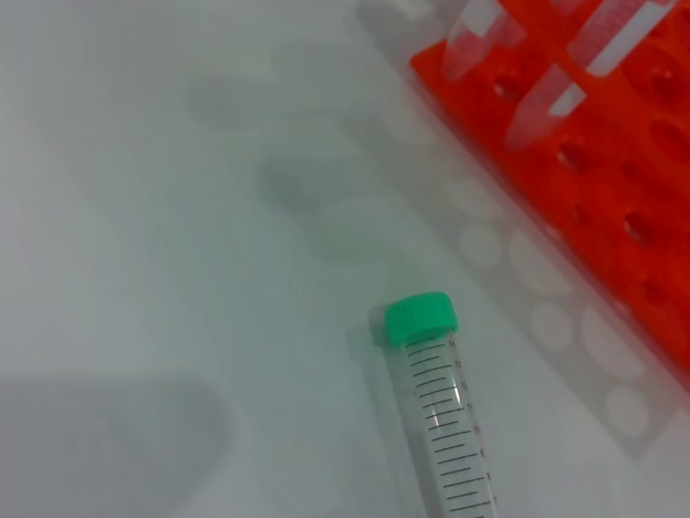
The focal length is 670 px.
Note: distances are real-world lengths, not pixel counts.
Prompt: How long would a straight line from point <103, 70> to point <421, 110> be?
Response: 10.8 centimetres

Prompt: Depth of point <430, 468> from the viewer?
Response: 18.5 centimetres

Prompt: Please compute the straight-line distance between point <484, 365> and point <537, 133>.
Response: 8.1 centimetres

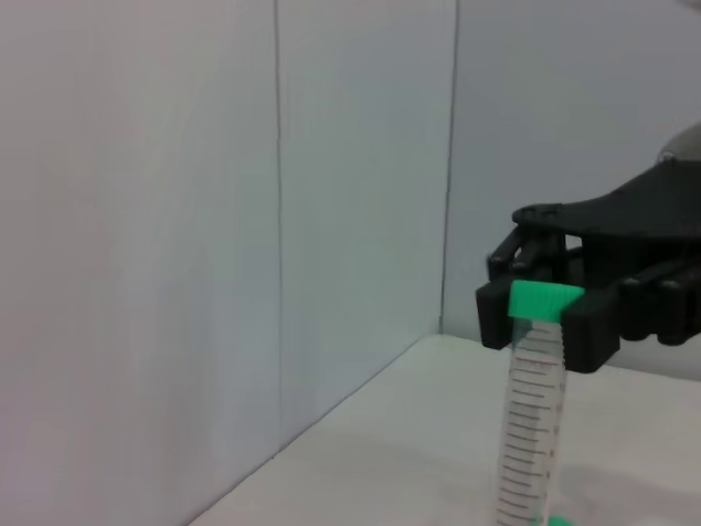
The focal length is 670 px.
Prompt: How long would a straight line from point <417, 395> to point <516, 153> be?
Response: 31.5 centimetres

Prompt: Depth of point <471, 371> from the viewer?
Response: 78.7 centimetres

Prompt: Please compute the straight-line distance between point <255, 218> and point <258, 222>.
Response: 0.6 centimetres

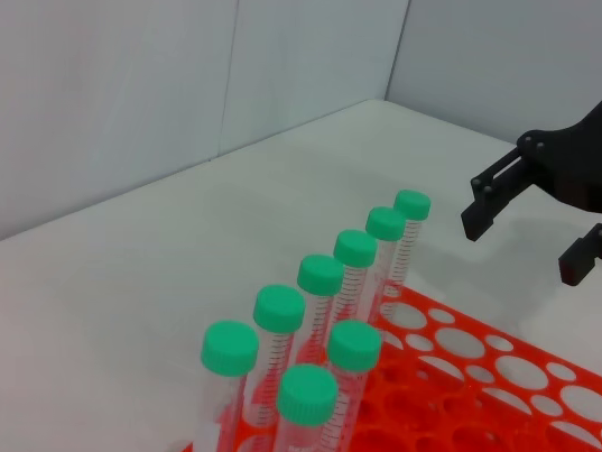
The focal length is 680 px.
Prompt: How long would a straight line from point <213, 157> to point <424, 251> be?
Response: 23.0 centimetres

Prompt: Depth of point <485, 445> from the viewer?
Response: 35.2 centimetres

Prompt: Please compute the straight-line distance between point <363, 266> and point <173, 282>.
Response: 17.7 centimetres

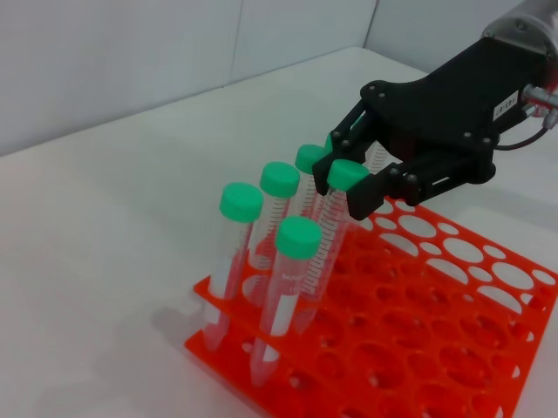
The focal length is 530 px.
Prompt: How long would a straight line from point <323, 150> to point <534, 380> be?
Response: 21.2 centimetres

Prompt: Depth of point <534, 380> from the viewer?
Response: 35.8 centimetres

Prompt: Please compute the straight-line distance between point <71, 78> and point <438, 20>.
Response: 62.9 centimetres

